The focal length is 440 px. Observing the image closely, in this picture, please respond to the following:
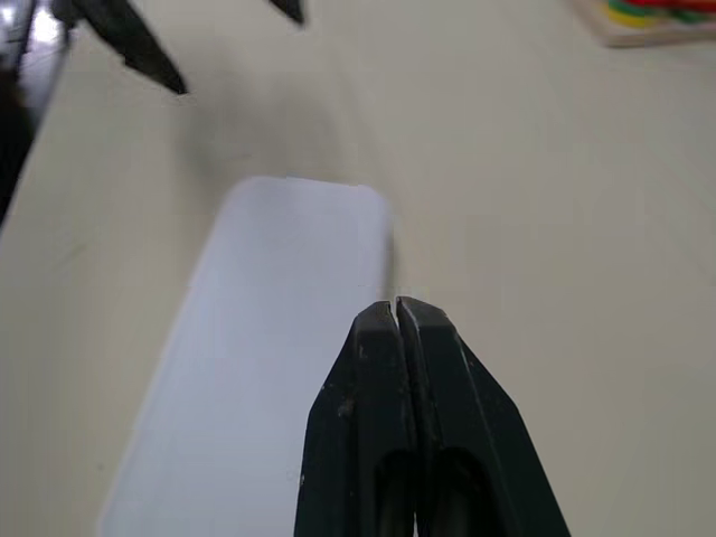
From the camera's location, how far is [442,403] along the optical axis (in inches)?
2.47

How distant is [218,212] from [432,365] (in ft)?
0.699

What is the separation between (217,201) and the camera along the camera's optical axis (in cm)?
26.0

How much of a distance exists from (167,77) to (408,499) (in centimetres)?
19.4

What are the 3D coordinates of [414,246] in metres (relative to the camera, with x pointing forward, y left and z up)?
(0.243, -0.034, 0.012)

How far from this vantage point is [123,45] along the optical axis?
188 mm

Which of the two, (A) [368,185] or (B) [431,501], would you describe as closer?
(B) [431,501]

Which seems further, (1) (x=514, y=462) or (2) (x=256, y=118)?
(2) (x=256, y=118)

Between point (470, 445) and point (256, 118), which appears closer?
point (470, 445)

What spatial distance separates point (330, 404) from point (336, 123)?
0.270 metres

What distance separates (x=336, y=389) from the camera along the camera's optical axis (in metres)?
0.068

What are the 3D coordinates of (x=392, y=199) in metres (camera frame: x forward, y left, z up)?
(0.265, -0.024, 0.041)

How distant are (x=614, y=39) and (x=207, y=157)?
1.223 ft

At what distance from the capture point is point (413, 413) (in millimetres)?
64

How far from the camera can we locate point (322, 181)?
0.894ft

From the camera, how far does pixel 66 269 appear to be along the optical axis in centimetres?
23.3

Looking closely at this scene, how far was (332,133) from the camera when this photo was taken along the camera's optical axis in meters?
0.300

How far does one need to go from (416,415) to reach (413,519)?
1.4 cm

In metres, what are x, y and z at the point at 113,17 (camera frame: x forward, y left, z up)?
(0.185, 0.101, 0.107)

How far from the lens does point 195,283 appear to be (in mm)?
227
